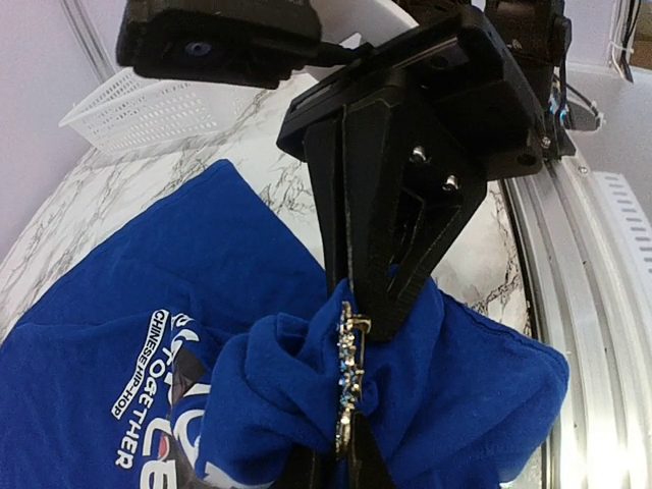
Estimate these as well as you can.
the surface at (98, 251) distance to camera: 12.5 inches
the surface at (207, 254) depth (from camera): 10.9 inches
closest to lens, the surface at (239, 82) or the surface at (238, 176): the surface at (239, 82)
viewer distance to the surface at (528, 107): 3.8 inches
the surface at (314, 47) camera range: 3.4 inches
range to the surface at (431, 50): 3.6 inches
